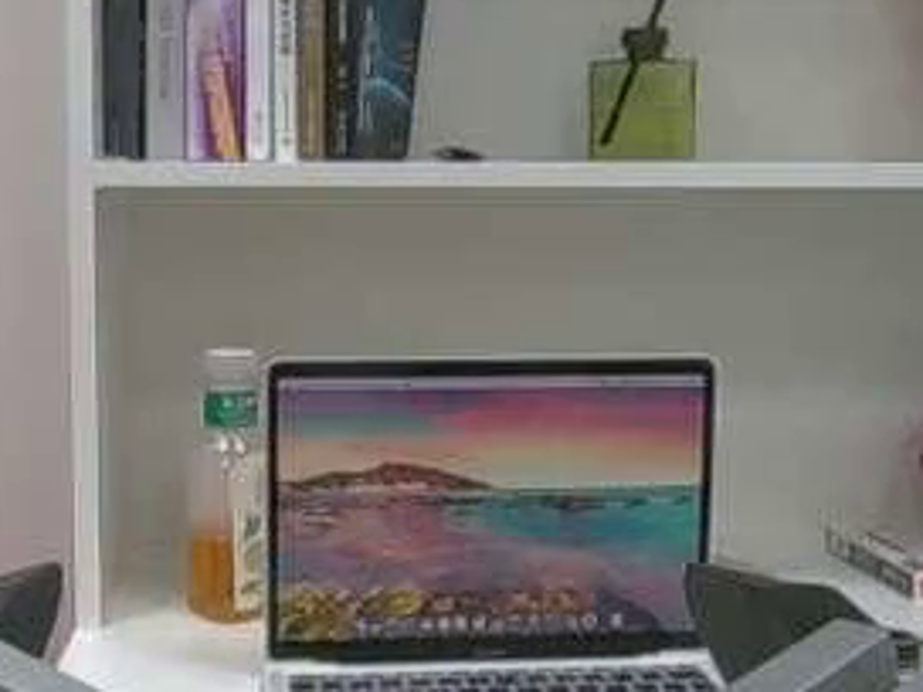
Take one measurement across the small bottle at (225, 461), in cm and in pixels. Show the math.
Real span: about 20.1 cm
Edge pixels: (225, 351), (225, 619)
Span in the image = 619 - 351 = 268 px
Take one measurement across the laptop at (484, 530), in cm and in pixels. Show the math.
Real span: about 29.5 cm
Edge pixels: (269, 530), (707, 530)
Span in the image = 707 - 269 = 438 px
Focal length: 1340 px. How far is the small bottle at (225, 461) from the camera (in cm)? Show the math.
Distance = focal length * real span / span in the image = 1340 * 20.1 / 268 = 100.5 cm
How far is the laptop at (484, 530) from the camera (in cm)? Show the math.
Distance = focal length * real span / span in the image = 1340 * 29.5 / 438 = 90.3 cm
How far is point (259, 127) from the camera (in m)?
1.019
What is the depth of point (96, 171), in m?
0.965
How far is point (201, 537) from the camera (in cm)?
101.1
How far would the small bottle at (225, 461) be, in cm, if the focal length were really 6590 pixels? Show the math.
Distance = focal length * real span / span in the image = 6590 * 20.1 / 268 = 494.2 cm
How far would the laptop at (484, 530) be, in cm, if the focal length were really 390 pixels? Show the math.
Distance = focal length * real span / span in the image = 390 * 29.5 / 438 = 26.3 cm
